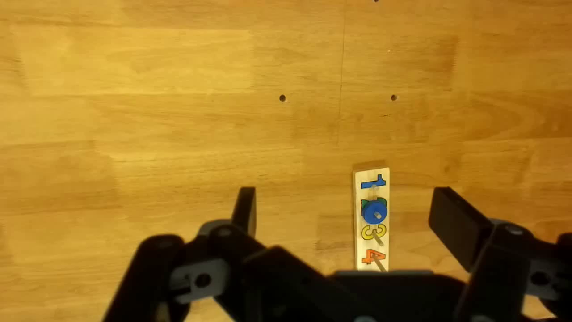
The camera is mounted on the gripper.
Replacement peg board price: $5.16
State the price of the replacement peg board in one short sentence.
The replacement peg board costs $5.16.
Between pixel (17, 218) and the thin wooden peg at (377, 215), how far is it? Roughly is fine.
Looks like 503 millimetres.
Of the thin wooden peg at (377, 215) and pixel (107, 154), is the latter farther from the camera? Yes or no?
no
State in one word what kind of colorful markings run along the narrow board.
Numbers
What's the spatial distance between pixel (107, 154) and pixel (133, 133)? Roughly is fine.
About 46 millimetres, straight-line.
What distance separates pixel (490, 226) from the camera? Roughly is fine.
Close to 126 millimetres.
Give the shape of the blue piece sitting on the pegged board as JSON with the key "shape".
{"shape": "round"}
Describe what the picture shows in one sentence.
A black robotic gripper is positioned over a wooden surface, with a narrow pegged board holding a blue piece between its fingers.
